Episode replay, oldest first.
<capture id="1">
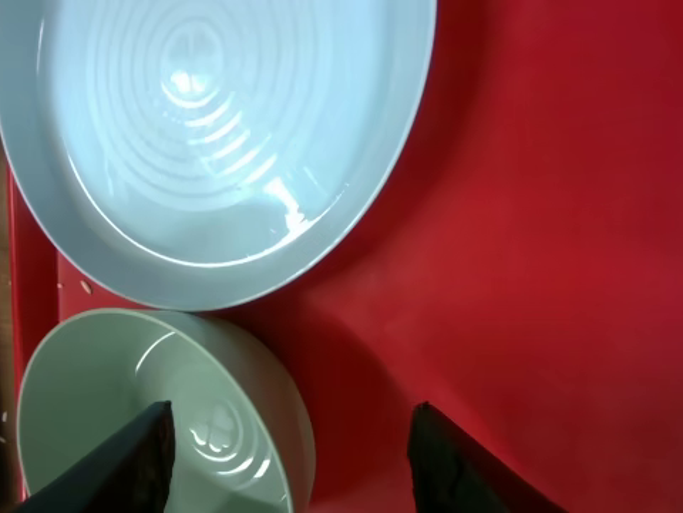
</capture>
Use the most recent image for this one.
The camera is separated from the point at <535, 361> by 0.15 m.
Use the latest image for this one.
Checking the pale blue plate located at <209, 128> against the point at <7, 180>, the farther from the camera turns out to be the point at <7, 180>.
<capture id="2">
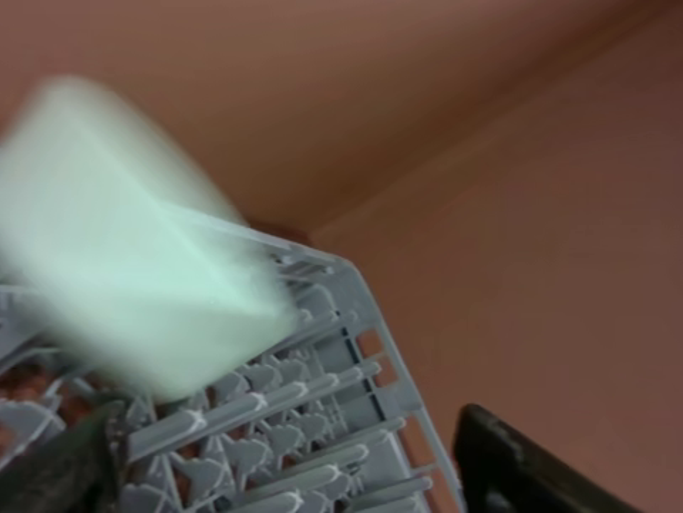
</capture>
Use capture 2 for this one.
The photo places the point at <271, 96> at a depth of 0.38 m.
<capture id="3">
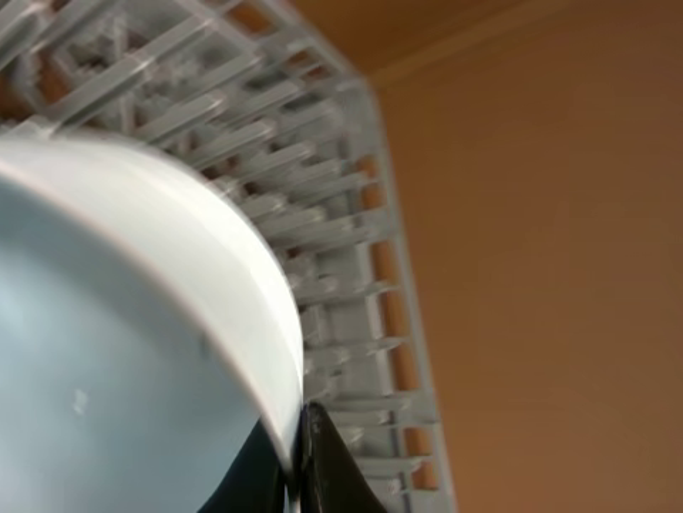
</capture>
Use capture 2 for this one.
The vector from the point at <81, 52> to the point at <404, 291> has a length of 0.52 m.
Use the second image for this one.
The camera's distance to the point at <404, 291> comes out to 0.68 m.
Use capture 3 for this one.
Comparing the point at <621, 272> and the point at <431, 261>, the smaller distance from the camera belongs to the point at <621, 272>.
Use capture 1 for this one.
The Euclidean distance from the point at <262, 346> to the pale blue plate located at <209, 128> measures 0.09 m.
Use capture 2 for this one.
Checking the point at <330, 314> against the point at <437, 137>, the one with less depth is the point at <330, 314>.
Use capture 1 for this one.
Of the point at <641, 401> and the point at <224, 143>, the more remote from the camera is the point at <224, 143>.
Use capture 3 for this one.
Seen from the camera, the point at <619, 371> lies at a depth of 0.56 m.
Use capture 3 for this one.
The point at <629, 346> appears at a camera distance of 0.55 m.
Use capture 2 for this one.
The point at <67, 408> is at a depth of 0.23 m.
